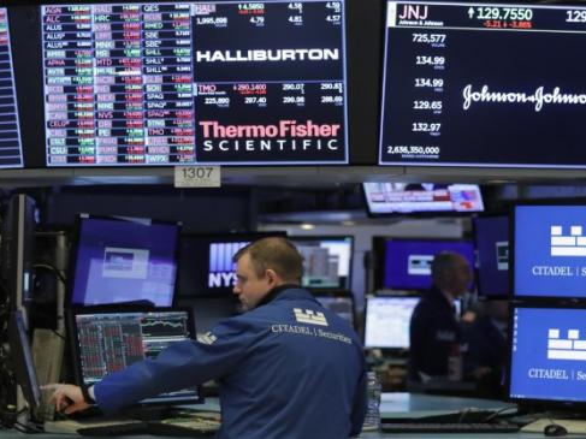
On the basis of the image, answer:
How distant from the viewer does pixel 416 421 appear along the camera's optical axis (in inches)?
178

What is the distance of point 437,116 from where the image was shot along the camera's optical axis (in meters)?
4.27

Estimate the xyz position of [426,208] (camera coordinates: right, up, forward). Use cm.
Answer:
(79, 6, 698)

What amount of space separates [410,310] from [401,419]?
5319 mm

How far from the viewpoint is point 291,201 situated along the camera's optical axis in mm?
13629

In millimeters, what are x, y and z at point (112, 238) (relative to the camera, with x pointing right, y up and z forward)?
(-683, -73, 4422)

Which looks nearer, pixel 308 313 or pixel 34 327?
pixel 308 313

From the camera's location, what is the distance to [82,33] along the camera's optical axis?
14.1 feet

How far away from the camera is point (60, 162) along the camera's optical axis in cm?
434

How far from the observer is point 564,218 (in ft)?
14.4

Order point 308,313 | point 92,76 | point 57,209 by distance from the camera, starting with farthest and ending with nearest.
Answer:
point 57,209
point 92,76
point 308,313

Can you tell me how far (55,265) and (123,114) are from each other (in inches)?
25.0

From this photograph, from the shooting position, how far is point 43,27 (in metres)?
4.30

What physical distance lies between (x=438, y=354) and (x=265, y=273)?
3432 mm

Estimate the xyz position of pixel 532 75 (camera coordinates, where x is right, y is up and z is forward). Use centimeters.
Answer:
(87, 53, 430)

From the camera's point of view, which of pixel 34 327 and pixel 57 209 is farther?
pixel 57 209

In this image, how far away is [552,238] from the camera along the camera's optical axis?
4415 mm

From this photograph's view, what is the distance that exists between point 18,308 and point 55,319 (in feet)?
1.38

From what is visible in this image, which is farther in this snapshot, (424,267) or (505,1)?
(424,267)

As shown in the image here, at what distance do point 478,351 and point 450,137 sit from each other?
2991mm

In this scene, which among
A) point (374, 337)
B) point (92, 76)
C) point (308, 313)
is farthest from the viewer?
point (374, 337)

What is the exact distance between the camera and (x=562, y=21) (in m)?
4.29

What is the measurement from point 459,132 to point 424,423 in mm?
1091
